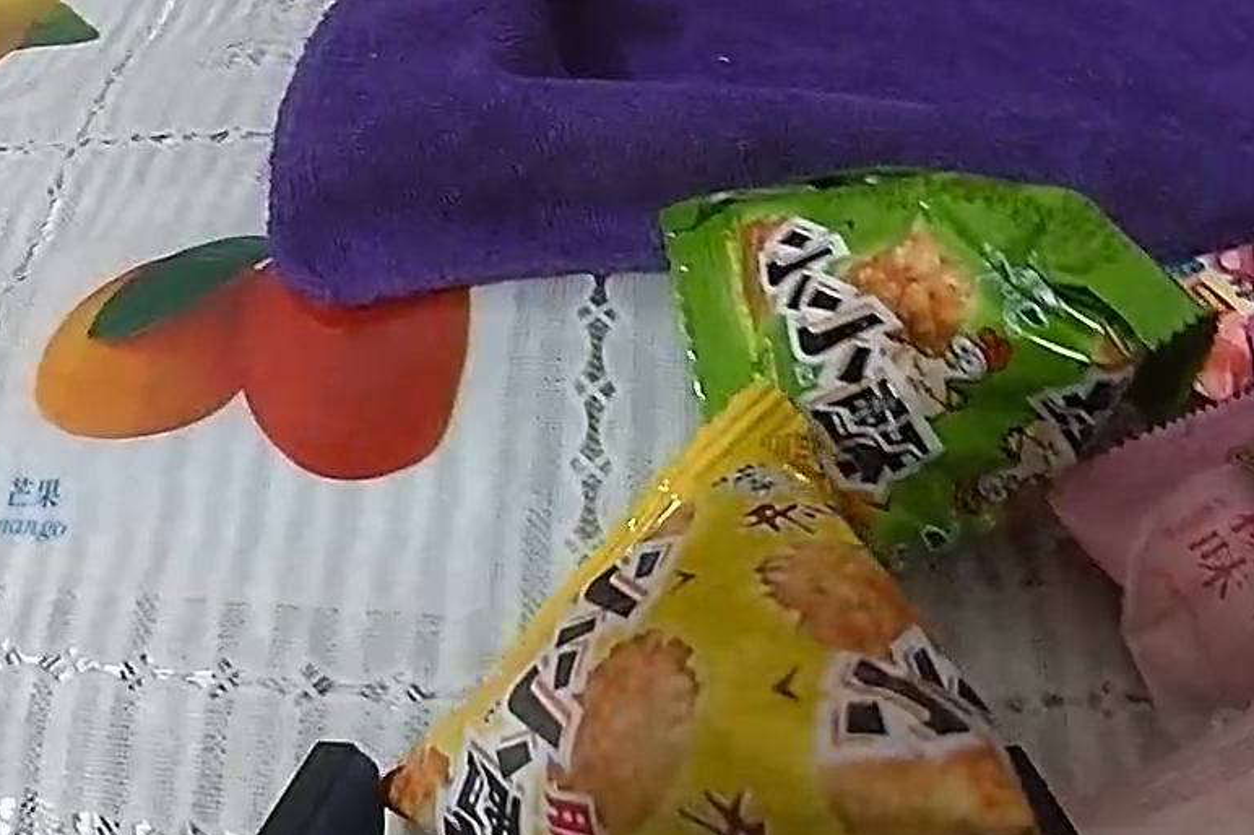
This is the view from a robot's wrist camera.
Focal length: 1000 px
Q: If someone pokes the left side of the green packet seen at (x=959, y=332) from the camera's perspective, does it slide farther or closer with respect to the yellow rice-cracker packet seen at (x=725, y=749)?
A: Farther
Q: If the camera rolled a half turn around its lens axis, which side of the image would the green packet seen at (x=959, y=332) be on, right or left?
A: Left
